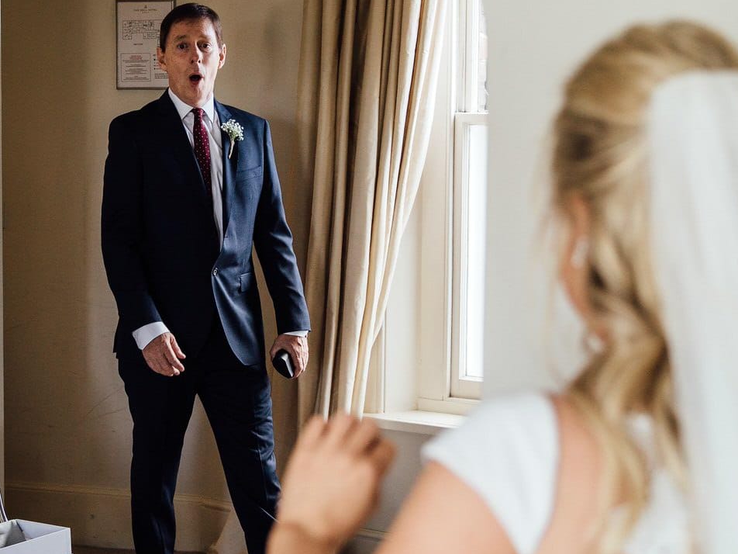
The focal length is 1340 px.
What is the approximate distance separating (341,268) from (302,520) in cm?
321

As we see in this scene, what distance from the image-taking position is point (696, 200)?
1093mm

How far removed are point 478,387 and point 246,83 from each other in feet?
4.51

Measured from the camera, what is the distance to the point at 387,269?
441cm

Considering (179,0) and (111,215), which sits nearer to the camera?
(111,215)

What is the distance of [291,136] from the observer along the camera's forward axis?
15.7 ft

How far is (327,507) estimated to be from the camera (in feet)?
4.03

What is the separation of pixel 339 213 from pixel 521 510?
3355 millimetres

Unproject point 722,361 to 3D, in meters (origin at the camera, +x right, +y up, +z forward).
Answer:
(0.29, -0.07, 1.11)

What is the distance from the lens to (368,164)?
14.3 feet

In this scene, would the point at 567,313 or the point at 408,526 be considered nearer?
the point at 408,526

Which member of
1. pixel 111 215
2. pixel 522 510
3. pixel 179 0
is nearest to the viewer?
pixel 522 510

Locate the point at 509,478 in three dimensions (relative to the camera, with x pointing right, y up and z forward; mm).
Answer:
(113, -162, 1093)

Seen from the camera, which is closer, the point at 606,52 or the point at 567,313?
the point at 606,52

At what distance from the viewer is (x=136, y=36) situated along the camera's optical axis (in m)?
4.99

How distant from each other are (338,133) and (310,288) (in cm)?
52

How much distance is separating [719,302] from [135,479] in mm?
3315

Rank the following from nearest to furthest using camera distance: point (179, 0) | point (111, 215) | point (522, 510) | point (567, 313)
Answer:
point (522, 510) → point (567, 313) → point (111, 215) → point (179, 0)

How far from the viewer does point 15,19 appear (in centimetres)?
513

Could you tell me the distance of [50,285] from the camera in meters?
5.16

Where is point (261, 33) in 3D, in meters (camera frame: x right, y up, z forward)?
(-0.39, 0.88, 4.82)

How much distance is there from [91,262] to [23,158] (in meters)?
0.51

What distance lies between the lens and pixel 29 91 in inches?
202
